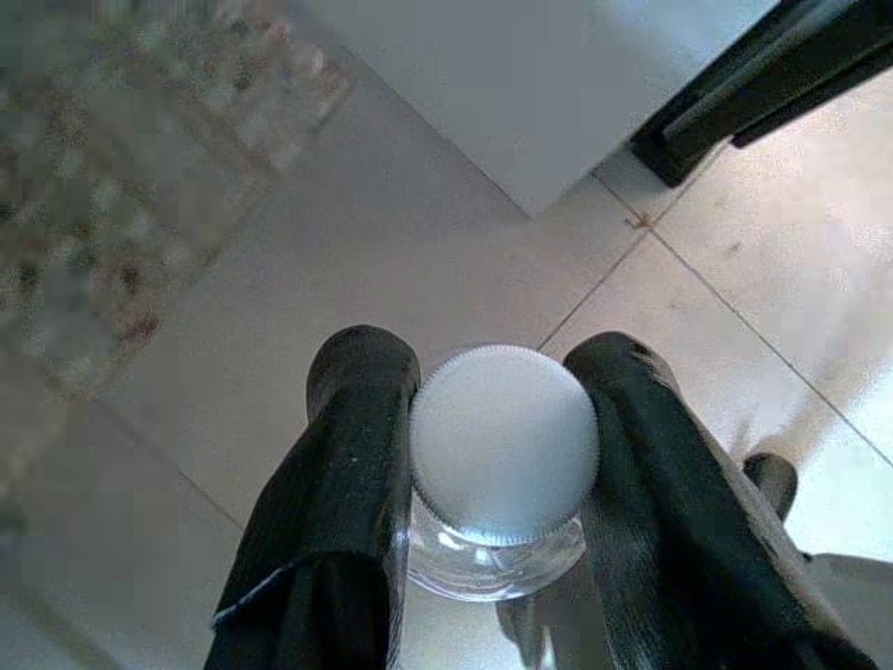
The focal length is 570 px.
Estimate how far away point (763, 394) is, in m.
0.677
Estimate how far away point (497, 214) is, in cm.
65.3
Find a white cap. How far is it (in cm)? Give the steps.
Pixel: (504, 438)
Edge pixels: (503, 346), (503, 545)
Span in pixels = 545 - 346 = 199 px
Real span ≈ 2.9 cm
Depth = focal length * real span / span in pixels = 570 * 2.9 / 199 = 8.3 cm
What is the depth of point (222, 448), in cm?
66.6
